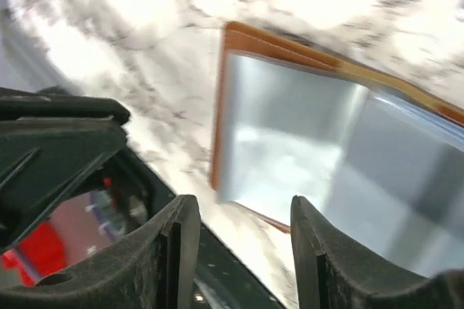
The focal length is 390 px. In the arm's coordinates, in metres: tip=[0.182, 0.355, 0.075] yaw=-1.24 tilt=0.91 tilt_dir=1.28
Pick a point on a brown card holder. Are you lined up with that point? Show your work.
Brown card holder: pixel (245, 39)
Going straight down, the gripper lands at: (325, 165)
Offset right in the image: about -0.055 m
Offset up in the image: about 0.053 m
Image right, in the arm's axes = (cos(yaw), sin(yaw)) = (cos(-1.24), sin(-1.24)) = (0.325, -0.946)
Image up, in the arm's axes = (-sin(yaw), cos(yaw)) = (0.946, 0.325)
Move = offset right * image right + offset up * image up = -0.055 * (0.325, -0.946) + 0.053 * (0.946, 0.325) = (0.032, 0.069) m
Goal = tip + move = (0.182, 0.355) + (0.032, 0.069) = (0.214, 0.424) m
Length of the move = sqrt(0.032^2 + 0.069^2) = 0.076 m
Lined up (within 0.02 m)? 0.076 >= 0.02, so no
